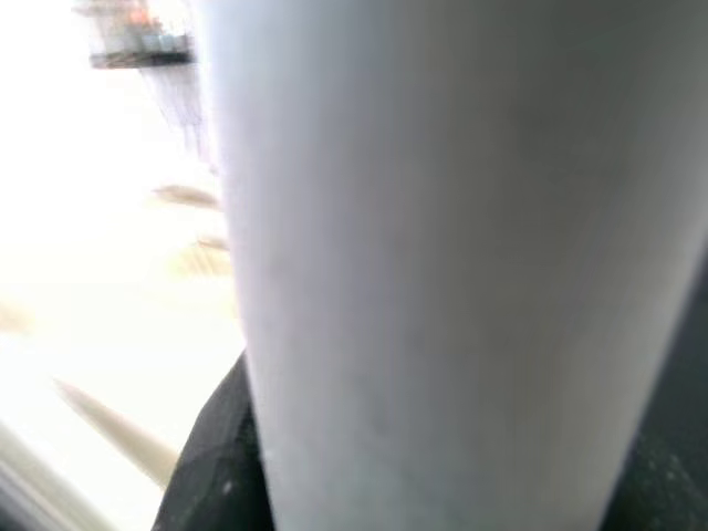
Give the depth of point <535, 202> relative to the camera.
4.4 centimetres

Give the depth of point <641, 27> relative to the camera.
4.0 centimetres

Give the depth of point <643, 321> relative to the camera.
5.4 centimetres

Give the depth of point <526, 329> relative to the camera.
4.9 centimetres

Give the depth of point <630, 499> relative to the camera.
6.3 centimetres

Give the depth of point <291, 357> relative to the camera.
5.8 centimetres

